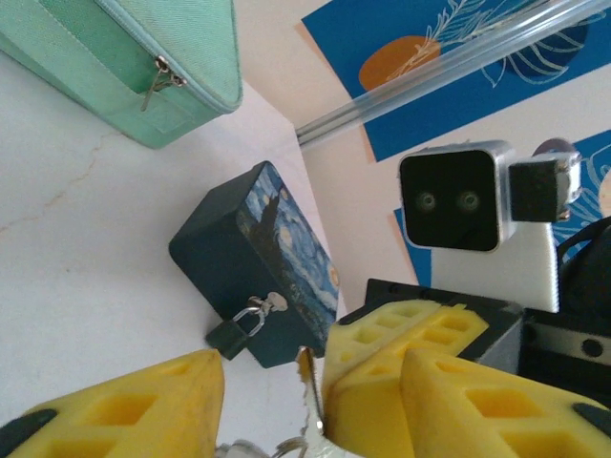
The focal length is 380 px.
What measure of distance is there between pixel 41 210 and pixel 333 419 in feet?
0.746

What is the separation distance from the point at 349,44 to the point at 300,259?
45.1cm

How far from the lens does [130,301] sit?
0.869 feet

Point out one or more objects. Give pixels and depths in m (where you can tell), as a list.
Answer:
- key (310, 386)
- dark blue swirl-painted tin (224, 252): 0.306 m
- small dark padlock (230, 334): 0.320 m

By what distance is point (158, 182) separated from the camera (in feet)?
1.110

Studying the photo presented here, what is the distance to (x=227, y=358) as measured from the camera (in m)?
0.325

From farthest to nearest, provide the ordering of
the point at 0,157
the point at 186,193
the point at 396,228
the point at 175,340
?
the point at 396,228 > the point at 186,193 > the point at 175,340 > the point at 0,157

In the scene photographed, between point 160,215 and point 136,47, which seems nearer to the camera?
point 136,47

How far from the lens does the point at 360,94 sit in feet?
2.575

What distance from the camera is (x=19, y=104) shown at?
0.795 feet

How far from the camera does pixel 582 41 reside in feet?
2.177

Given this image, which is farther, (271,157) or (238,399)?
(271,157)

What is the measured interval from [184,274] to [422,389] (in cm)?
28.0

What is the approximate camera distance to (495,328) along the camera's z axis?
117 mm

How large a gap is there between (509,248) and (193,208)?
0.965 feet

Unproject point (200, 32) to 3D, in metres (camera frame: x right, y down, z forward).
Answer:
(-0.089, -0.166, 0.316)

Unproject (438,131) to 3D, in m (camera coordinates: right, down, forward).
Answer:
(0.264, -0.194, 0.744)

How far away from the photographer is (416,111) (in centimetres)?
77.0
